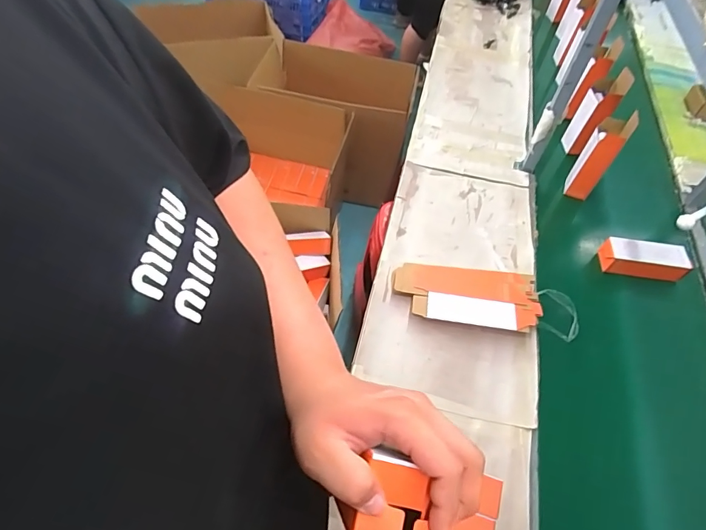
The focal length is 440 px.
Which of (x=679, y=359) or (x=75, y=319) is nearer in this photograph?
(x=75, y=319)

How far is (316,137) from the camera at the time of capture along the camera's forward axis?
79.93 inches

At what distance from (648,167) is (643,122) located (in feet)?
0.77

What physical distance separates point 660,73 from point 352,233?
4.427 feet

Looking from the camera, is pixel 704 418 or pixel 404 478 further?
pixel 704 418

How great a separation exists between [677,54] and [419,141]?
1171 mm

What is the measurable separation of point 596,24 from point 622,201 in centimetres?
61.9

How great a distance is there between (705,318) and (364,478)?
102.1 cm

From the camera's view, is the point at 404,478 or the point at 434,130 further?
the point at 434,130

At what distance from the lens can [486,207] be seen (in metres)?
1.10

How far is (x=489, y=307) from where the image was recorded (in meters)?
0.86

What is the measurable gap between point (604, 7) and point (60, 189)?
103.1cm

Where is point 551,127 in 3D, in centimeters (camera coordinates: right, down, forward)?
(49.0, -34.1, 105.5)

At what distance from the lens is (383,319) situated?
89.4 centimetres

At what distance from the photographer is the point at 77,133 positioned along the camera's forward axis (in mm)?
206

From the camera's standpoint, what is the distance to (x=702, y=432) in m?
0.81

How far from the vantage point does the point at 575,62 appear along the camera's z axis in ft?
3.06

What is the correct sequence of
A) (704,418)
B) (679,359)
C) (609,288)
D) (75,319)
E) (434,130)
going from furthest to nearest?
(434,130)
(609,288)
(679,359)
(704,418)
(75,319)

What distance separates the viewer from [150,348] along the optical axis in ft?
0.71

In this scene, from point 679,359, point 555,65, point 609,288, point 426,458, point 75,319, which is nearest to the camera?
point 75,319

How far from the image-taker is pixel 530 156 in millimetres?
1151

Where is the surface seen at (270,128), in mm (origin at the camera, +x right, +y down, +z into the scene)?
(-389, -653, 2113)

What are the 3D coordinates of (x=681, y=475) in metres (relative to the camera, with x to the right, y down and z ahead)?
(0.608, 0.390, 0.774)
